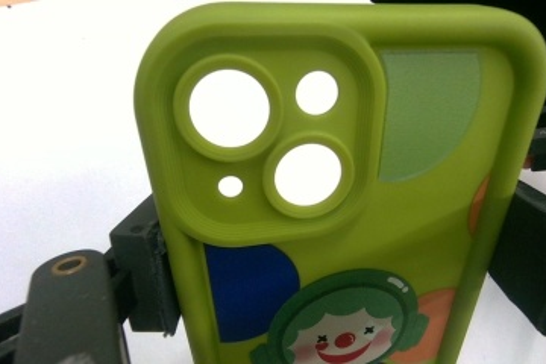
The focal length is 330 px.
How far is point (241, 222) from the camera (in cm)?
6.0
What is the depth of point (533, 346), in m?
0.260
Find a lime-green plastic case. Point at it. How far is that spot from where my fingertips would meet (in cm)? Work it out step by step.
Where the fingertips would meet: at (332, 188), depth ≈ 11.2 cm
Lime-green plastic case: at (335, 279), depth ≈ 7.1 cm
Forward = object depth − fingertip depth = 7.1 − 11.2 = -4.1 cm
Right of the fingertips ≈ -0.3 cm
Down from the fingertips ≈ 1.9 cm
Straight-line distance = √(forward² + right² + down²) = √((-4.1)² + (-0.3)² + 1.9²) = 4.5 cm
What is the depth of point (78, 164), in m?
0.212
